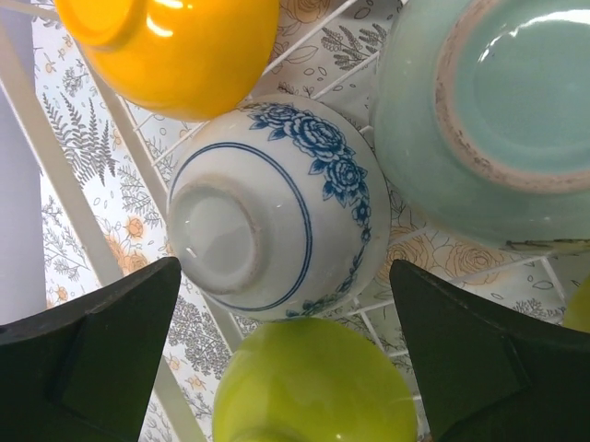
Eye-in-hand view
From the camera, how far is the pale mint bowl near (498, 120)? 4 inches.
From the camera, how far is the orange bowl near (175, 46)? 6 inches.
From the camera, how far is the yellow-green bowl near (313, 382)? 6 inches.
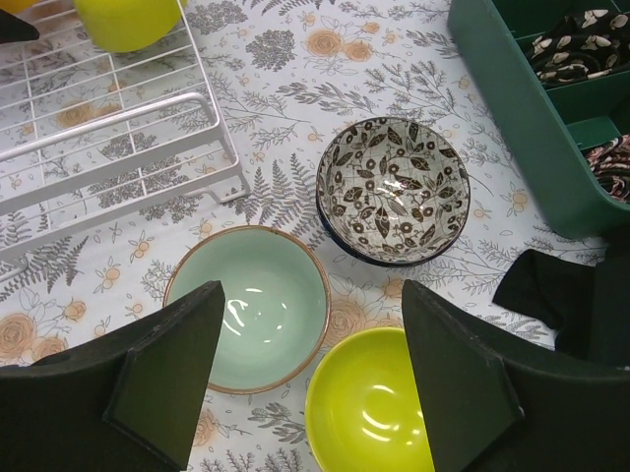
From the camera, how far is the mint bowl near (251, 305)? 13 inches.
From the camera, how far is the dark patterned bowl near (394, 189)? 13 inches.
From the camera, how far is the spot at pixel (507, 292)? 13 inches.
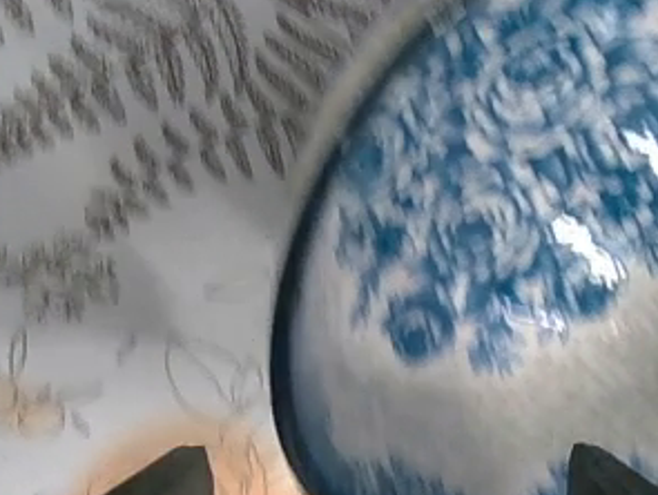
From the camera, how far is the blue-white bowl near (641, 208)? 7 inches.
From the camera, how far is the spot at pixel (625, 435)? 7 inches.
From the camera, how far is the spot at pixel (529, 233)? 7 inches.
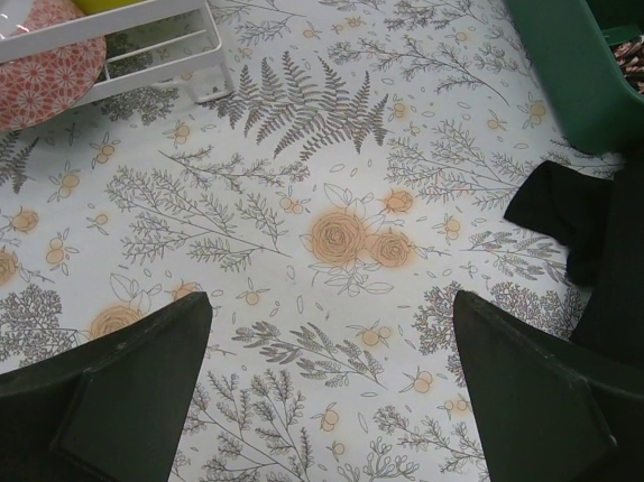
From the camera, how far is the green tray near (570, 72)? 13 inches.
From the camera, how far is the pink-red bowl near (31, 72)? 11 inches.
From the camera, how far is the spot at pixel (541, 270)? 13 inches.
